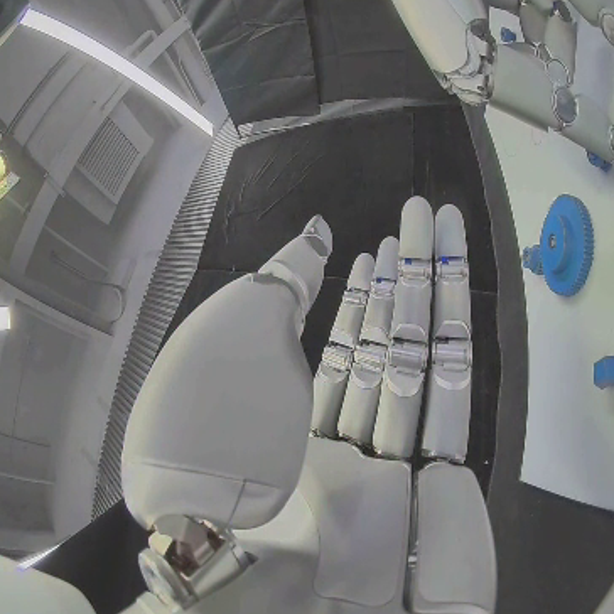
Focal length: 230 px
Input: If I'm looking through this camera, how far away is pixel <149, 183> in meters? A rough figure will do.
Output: Around 1.5 m
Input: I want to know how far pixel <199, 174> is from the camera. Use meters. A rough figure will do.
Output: Around 1.5 m
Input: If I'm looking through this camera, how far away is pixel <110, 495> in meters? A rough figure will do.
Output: Around 0.9 m
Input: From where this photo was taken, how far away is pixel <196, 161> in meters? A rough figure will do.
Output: Around 1.7 m
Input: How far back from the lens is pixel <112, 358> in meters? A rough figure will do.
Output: Around 1.2 m
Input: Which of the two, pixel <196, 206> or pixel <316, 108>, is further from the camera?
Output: Pixel <196, 206>
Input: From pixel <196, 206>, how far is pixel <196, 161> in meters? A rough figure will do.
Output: Around 0.6 m
